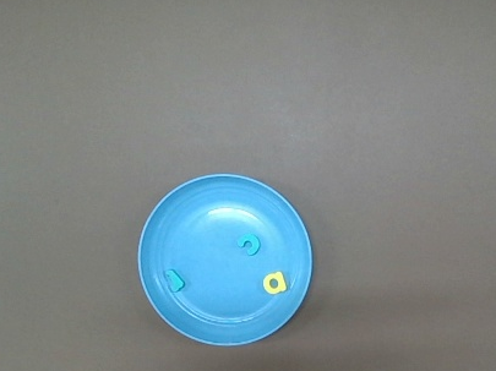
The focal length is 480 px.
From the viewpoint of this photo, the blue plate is 567 millimeters away.
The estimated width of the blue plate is 201 millimeters.
